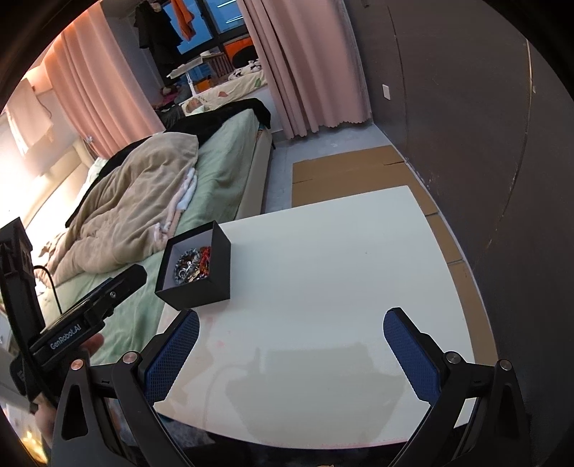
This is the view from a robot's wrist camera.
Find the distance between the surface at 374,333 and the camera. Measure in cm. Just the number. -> 21.6
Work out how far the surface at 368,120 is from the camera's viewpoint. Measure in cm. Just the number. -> 151.2
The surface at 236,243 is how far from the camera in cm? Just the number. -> 37.9
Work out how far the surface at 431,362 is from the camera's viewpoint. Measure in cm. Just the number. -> 6.0
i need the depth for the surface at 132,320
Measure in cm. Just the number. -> 33.4
